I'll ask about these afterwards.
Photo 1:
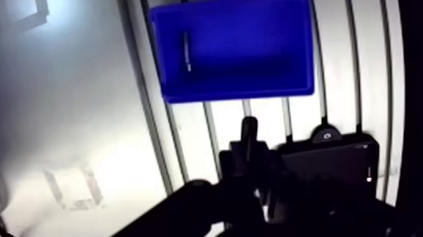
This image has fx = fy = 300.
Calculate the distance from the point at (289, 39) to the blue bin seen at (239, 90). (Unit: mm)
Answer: 97 millimeters.
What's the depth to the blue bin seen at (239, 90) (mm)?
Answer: 311 millimeters.
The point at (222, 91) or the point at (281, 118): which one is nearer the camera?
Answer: The point at (222, 91).
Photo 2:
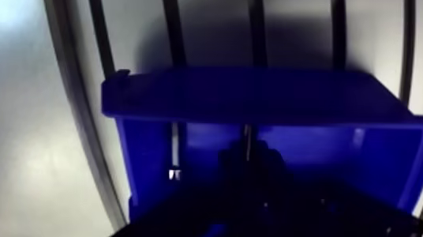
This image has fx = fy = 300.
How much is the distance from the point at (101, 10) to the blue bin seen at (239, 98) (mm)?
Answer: 116 millimeters.
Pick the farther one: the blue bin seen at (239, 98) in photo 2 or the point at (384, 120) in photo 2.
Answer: The blue bin seen at (239, 98) in photo 2.
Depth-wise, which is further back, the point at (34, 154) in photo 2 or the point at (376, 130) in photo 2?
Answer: The point at (34, 154) in photo 2.
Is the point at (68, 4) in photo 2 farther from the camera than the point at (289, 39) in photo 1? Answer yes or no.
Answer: No.
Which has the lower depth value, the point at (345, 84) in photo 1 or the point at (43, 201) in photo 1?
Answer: The point at (345, 84) in photo 1.
